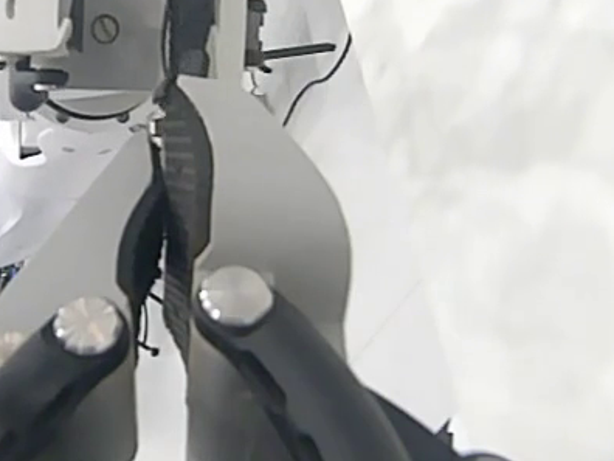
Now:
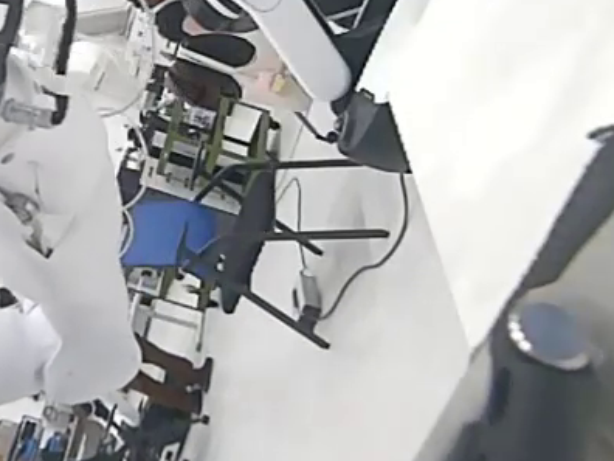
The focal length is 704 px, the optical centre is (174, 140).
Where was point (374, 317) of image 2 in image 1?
[324, 126]
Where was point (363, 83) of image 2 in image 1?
out of view
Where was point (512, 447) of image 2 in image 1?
on the gripper
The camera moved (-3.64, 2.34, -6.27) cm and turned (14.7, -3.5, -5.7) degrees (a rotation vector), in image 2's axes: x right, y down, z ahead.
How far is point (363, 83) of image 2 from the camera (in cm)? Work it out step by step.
In image 1: out of view, so can't triangulate
Depth ~ 192.5 cm
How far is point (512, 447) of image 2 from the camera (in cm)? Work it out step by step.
In image 1: it moves with the camera, so can't triangulate
Depth ~ 6.7 cm
